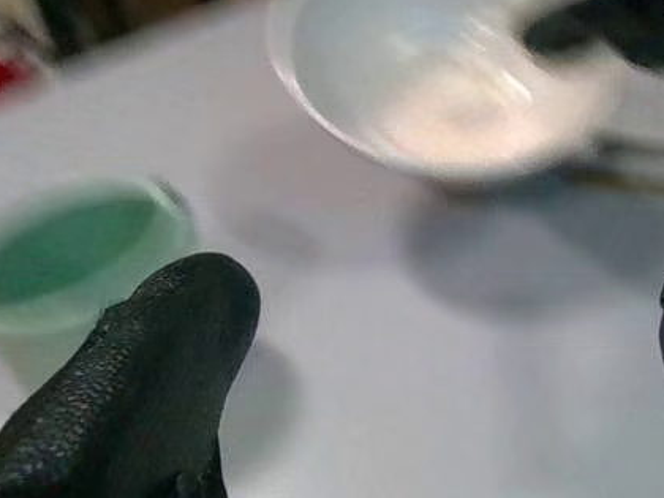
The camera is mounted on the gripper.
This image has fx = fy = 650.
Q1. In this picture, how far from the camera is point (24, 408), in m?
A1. 0.066 m

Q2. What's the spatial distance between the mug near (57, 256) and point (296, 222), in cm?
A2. 13.2 cm

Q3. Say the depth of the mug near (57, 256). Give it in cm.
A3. 28.7 cm

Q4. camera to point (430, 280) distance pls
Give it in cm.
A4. 32.0 cm

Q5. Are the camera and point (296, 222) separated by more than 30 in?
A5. No

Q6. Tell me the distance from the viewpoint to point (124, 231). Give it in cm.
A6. 28.5 cm

